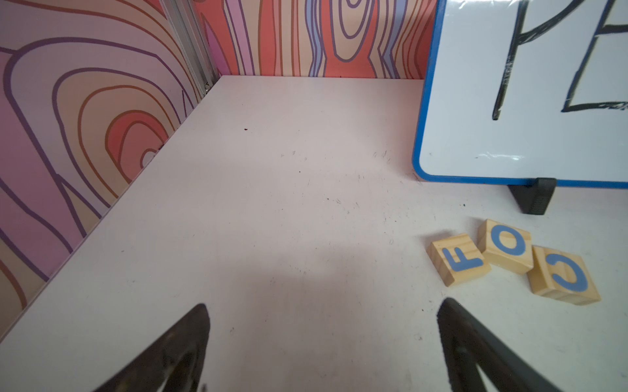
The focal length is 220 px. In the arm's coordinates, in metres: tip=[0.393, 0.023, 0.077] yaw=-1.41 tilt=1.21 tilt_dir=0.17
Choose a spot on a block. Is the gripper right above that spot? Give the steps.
Block: at (559, 276)
Going straight down, the gripper lands at: (316, 347)
Offset right in the picture ≈ 0.167 m
Offset up in the picture ≈ 0.034 m
Picture right, in the arm's axes = (cos(yaw), sin(yaw)) = (cos(-1.41), sin(-1.41)) = (0.160, -0.987)
Picture up, in the arm's axes = (-sin(yaw), cos(yaw)) = (0.987, 0.160)
Move = offset right · picture right + offset up · picture up = 0.167 · (0.160, -0.987) + 0.034 · (0.987, 0.160) = (0.060, -0.159) m
New position = tip + move = (0.393, 0.023) + (0.060, -0.159) = (0.453, -0.136) m
Distance to move = √(0.060² + (-0.159)²) = 0.170 m
Lined up (within 0.02 m)? 0.170 ≥ 0.02, so no
